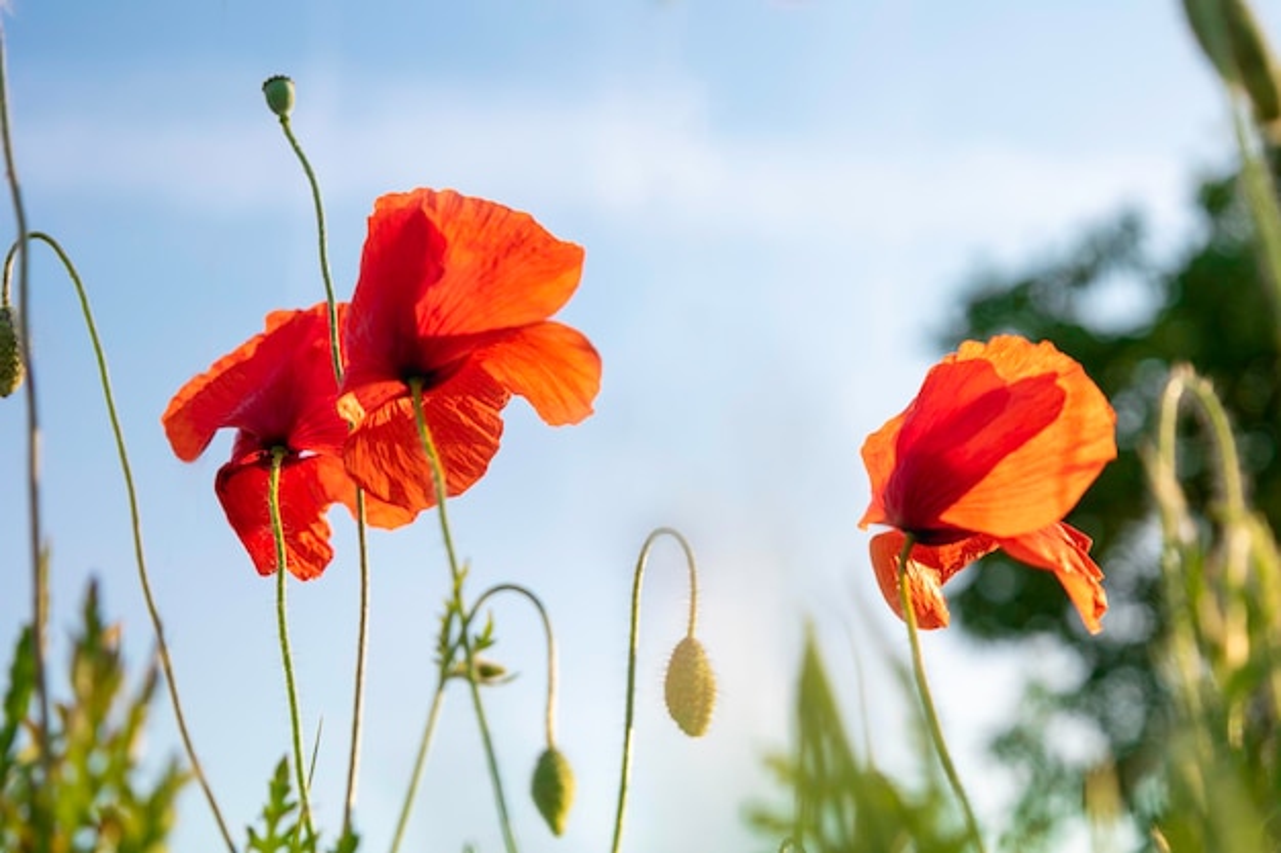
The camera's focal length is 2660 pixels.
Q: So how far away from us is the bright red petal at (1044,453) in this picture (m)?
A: 0.55 m
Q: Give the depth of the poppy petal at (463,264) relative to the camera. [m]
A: 0.59 m
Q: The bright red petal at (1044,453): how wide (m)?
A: 0.04 m
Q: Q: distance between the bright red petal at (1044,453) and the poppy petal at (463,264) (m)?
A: 0.14 m
